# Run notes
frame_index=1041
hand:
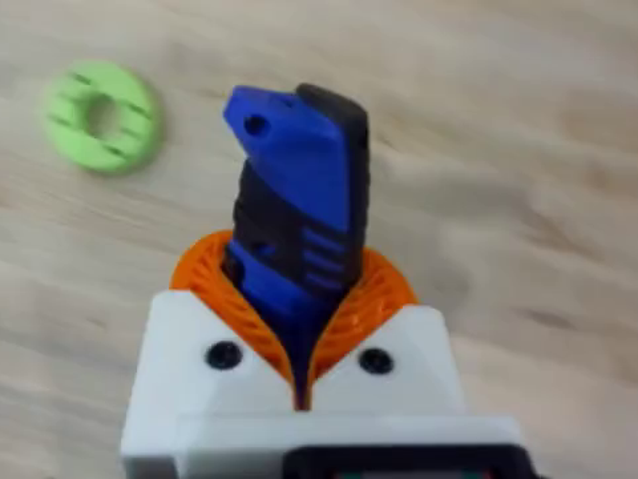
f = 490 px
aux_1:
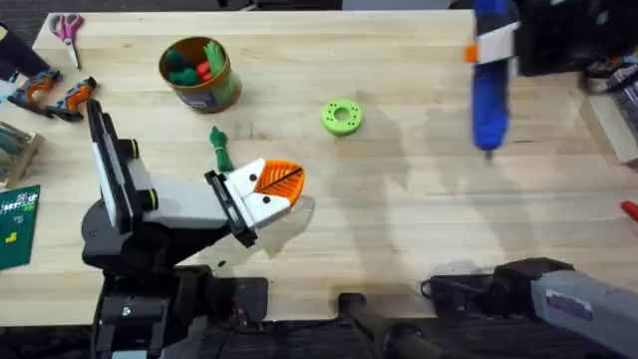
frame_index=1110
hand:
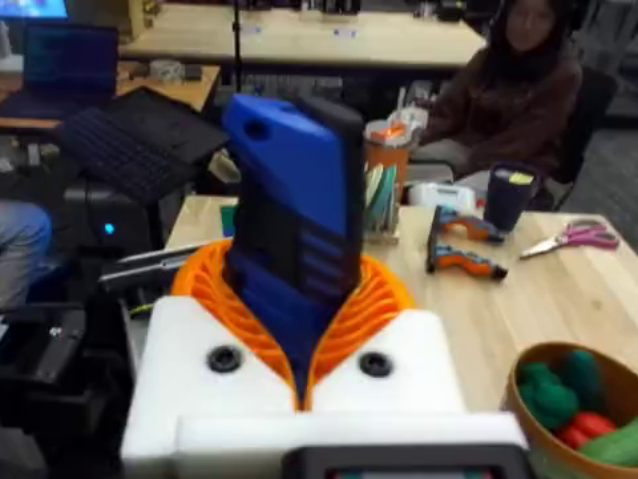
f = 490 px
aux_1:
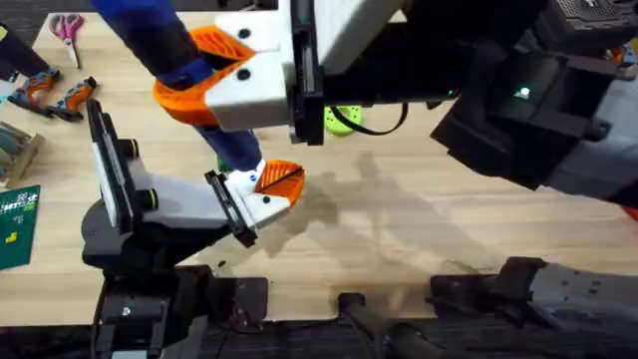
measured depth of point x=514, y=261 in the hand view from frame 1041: 433 millimetres.
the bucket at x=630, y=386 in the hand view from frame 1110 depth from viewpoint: 502 millimetres.
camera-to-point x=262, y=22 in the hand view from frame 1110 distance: 2841 millimetres.
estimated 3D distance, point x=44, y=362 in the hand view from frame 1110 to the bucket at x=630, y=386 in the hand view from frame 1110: 531 millimetres.
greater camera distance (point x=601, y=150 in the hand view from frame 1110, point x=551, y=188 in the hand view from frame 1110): Point x=601, y=150 in the hand view from frame 1110.
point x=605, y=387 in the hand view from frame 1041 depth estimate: 435 millimetres.
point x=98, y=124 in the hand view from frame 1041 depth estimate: 408 millimetres.
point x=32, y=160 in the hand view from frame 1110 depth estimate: 2974 millimetres.
